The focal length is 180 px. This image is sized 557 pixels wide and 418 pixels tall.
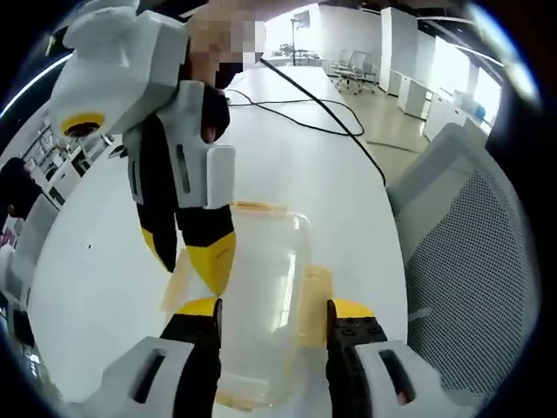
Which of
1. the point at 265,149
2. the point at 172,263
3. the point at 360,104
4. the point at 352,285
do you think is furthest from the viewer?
the point at 360,104

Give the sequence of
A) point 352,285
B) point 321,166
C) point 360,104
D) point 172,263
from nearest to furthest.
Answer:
point 172,263 < point 352,285 < point 321,166 < point 360,104

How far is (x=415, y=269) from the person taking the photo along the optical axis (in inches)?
7.49

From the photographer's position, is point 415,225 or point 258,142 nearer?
point 415,225

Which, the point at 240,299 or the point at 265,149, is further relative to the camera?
the point at 265,149

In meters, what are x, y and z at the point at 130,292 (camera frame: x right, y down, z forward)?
(-0.217, 0.114, 0.193)

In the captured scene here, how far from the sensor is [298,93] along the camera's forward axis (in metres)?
0.613

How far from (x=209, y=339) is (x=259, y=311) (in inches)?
5.06

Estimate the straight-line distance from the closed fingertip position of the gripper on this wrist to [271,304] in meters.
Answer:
0.075

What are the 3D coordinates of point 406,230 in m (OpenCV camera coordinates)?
(0.201, 0.023, 0.231)

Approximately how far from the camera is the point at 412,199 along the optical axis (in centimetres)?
22.7

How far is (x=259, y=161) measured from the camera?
337mm

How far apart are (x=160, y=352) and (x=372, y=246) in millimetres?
239

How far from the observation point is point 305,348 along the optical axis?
0.492 ft

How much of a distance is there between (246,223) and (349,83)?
13.526 feet

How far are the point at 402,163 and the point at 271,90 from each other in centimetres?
162.6

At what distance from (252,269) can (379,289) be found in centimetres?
15.3

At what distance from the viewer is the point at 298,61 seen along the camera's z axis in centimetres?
280.9

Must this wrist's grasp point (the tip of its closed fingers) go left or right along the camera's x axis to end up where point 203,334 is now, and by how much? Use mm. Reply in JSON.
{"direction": "left", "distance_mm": 29}

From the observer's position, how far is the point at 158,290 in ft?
0.645

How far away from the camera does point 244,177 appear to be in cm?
31.2

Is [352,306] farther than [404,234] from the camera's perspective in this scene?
No

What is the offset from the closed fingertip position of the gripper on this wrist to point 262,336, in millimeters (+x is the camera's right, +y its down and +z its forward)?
(-11, 76, 38)

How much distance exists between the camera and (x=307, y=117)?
0.451 m

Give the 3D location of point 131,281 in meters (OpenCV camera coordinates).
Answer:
(-0.219, 0.101, 0.203)

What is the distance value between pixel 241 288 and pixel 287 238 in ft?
0.279

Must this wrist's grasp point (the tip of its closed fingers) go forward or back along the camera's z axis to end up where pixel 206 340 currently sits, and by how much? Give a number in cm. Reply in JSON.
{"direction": "back", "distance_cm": 6.4}
